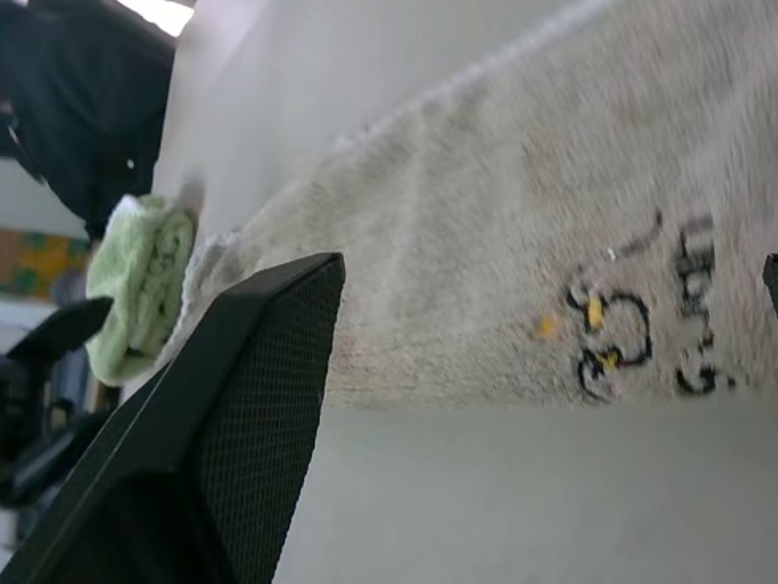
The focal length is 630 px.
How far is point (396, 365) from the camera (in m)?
0.207
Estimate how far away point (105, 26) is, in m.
0.899
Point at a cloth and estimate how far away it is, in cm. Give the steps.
Position in the image: (137, 269)
Edges: (116, 384), (152, 196)
Apparent size = √((152 − 116)² + (384 − 196)²) = 191 px
Physical size ≈ 16.7 cm
Depth = focal length × physical size / apparent size = 630 × 16.7 / 191 = 55.1 cm
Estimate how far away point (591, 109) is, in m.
0.154
